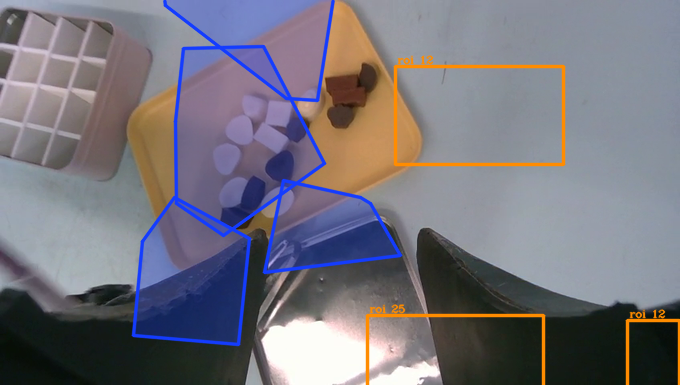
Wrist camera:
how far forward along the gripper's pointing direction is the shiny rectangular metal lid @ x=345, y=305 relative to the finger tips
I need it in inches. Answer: 2.1 inches
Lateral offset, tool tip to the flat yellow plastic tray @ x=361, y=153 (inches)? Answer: Right 0.8 inches
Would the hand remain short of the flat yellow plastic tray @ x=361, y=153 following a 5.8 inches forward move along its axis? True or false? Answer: True
